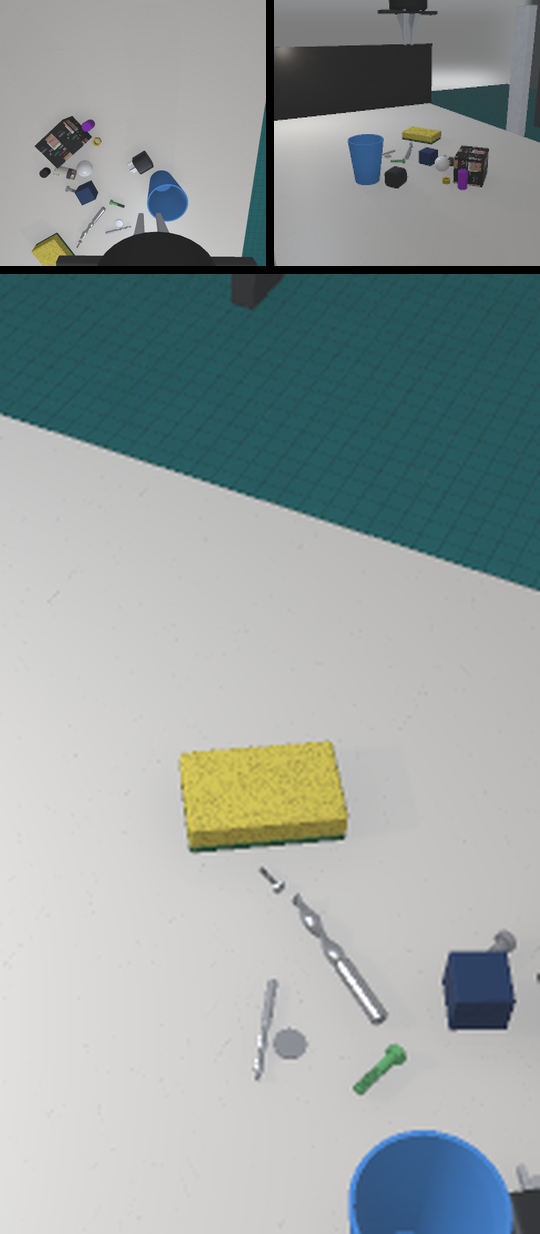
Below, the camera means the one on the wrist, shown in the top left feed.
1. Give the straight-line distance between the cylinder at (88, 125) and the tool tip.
About 30.8 centimeters
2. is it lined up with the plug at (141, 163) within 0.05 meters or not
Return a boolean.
False
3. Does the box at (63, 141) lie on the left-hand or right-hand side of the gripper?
Left
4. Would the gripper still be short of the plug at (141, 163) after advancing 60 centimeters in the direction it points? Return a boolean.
False
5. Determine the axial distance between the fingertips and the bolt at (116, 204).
About 31.3 centimeters
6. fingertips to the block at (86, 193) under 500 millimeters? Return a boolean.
True
